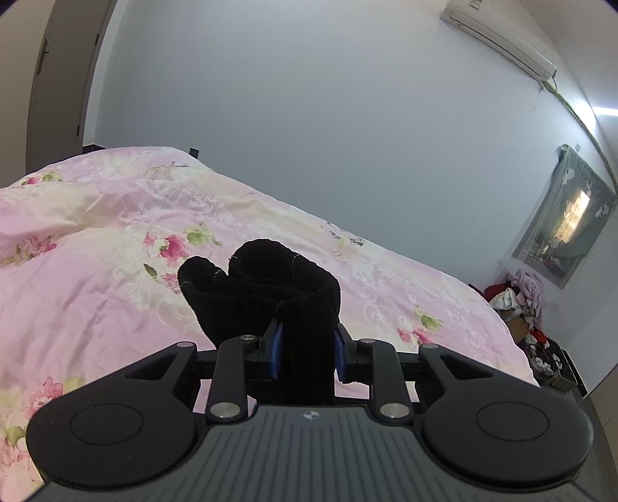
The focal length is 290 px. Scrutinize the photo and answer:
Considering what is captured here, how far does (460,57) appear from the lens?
4.237 feet

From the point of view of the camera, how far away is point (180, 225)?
63.1 cm

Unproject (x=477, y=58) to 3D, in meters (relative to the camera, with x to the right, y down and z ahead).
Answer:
(1.065, -1.262, 1.268)

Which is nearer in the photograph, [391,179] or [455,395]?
[455,395]

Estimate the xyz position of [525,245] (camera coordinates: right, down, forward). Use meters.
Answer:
(1.678, -0.094, 1.779)

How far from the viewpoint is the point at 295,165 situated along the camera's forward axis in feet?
5.777

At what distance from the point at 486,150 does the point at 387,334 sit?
1603 millimetres

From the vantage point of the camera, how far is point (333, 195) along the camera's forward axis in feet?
5.925

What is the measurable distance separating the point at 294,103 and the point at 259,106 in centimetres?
23.1

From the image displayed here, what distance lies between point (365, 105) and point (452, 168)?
26.29 inches

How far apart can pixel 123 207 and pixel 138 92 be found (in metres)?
1.951

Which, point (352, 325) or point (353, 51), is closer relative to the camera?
point (352, 325)

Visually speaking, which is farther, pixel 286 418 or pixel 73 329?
pixel 73 329

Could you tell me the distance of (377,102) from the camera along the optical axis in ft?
4.970

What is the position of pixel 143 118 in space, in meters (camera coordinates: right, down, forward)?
(-1.332, -1.113, 1.827)

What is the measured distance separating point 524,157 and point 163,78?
2666 mm

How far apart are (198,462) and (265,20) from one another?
6.848 ft

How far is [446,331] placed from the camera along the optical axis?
64.7cm

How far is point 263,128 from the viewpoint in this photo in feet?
5.570

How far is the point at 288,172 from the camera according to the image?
1790 millimetres

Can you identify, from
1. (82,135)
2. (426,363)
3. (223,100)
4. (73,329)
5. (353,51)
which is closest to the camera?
(426,363)

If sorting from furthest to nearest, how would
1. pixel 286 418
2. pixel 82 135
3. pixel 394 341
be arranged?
pixel 82 135
pixel 394 341
pixel 286 418

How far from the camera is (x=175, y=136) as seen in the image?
1.842 m
